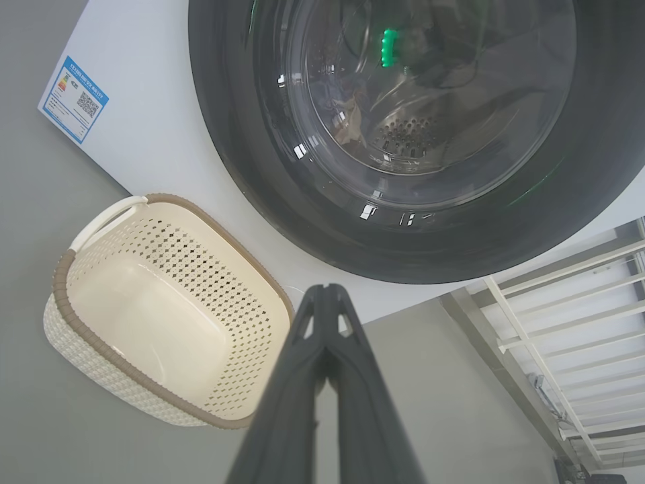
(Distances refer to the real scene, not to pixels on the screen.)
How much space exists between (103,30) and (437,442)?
1.225m

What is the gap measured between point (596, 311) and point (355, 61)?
6.421 ft

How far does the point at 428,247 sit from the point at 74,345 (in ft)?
1.369

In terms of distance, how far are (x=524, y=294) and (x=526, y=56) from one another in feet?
5.666

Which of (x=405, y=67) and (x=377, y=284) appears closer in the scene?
(x=405, y=67)

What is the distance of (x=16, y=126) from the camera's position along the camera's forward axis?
1.561ft

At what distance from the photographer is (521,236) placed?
1.252 ft

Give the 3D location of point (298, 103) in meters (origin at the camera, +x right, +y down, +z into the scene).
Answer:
(-0.027, -0.167, 0.407)

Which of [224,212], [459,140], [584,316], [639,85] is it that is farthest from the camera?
[584,316]

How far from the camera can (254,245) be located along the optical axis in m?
0.548

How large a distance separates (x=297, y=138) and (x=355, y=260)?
0.177 m

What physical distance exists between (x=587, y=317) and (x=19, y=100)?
89.47 inches

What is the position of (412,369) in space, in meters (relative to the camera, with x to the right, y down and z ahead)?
(0.304, 0.428, 1.059)

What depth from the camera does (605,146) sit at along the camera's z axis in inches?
12.51

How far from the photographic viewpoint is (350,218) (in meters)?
0.439

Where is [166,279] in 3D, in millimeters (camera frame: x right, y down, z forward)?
(-256, 64, 548)

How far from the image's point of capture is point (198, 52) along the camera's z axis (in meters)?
0.363

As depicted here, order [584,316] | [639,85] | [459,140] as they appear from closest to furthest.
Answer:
[639,85] → [459,140] → [584,316]

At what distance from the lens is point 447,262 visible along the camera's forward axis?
0.424 metres

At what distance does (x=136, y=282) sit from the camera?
0.514 metres

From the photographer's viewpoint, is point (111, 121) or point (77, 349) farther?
point (111, 121)

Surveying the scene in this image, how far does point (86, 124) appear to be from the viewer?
0.485 meters
